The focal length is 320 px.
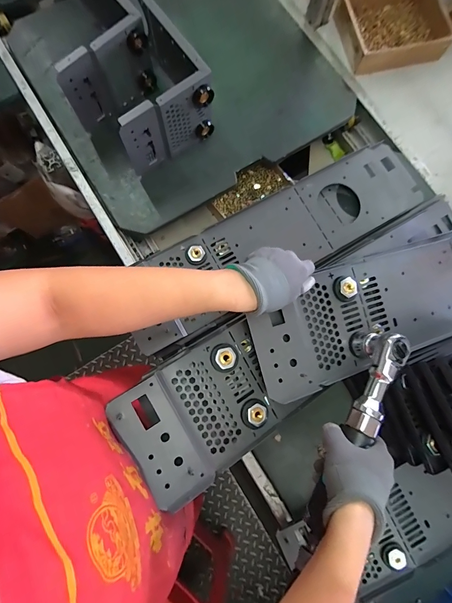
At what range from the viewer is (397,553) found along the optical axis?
53.4 cm

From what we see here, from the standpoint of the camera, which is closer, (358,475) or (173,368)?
(358,475)

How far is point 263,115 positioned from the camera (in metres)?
0.706

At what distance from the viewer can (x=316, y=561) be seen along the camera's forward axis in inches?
12.33

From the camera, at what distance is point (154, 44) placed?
646 millimetres

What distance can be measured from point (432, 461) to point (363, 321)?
0.684 feet

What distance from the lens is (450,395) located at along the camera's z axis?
0.422 meters

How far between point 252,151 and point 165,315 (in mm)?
467

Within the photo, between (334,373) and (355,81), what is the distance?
661 mm

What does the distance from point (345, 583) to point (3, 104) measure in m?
0.998

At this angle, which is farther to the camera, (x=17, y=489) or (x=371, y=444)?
(x=371, y=444)

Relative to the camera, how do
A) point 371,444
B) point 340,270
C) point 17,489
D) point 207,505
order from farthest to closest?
point 207,505, point 340,270, point 371,444, point 17,489

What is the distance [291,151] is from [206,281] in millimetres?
478

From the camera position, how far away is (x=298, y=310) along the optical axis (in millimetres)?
453

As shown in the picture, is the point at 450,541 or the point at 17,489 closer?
the point at 17,489

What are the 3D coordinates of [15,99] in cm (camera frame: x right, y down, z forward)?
(-46.5, -44.5, 69.3)

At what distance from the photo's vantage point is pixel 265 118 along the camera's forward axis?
27.71 inches

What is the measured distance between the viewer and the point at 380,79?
72.1 centimetres

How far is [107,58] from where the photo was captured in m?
0.555

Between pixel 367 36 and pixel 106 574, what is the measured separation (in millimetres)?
1004

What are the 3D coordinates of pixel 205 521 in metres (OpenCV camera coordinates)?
(-0.077, 0.827, 1.238)

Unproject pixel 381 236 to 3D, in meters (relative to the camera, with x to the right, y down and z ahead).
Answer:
(0.268, -0.113, 0.549)

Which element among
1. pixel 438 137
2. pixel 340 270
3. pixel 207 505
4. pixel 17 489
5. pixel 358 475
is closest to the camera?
pixel 17 489
